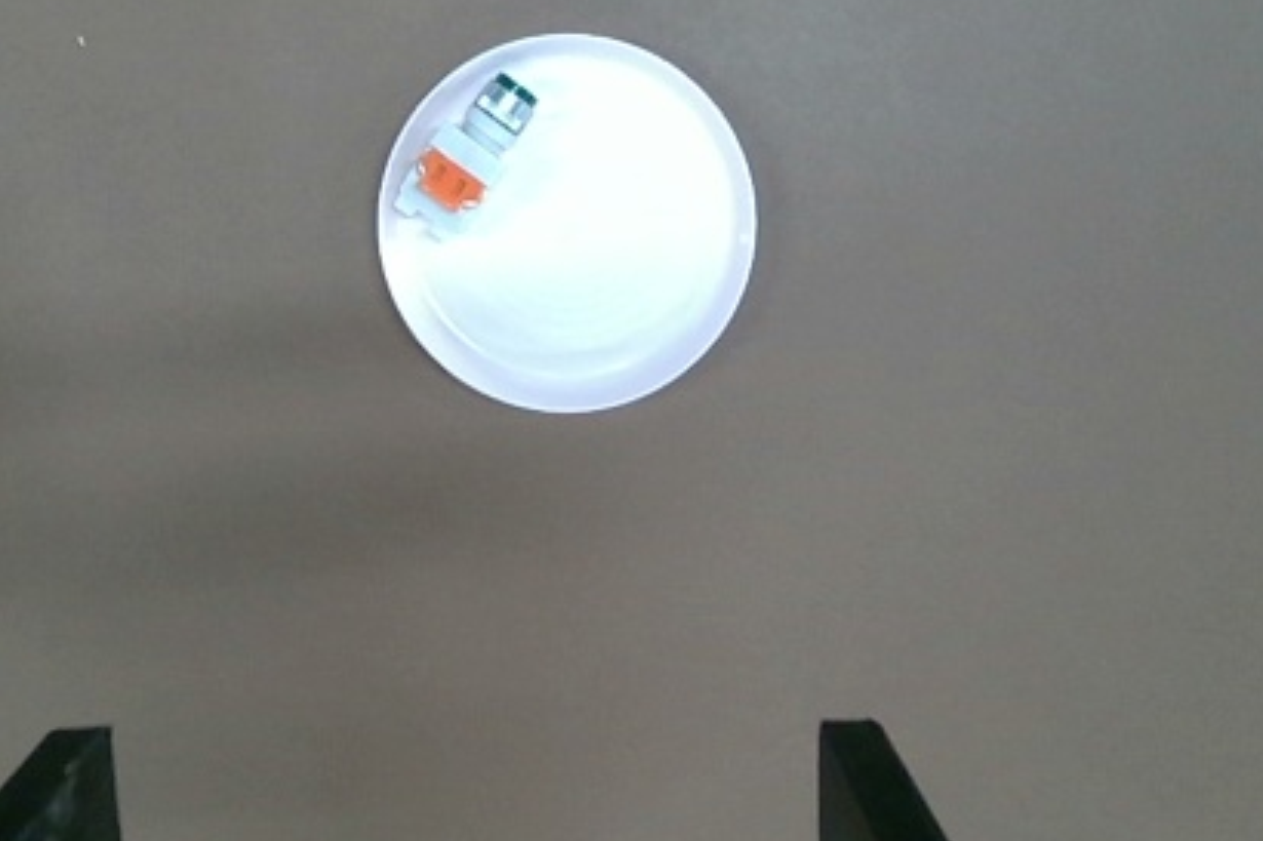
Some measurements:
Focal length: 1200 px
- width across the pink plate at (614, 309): 0.186 m
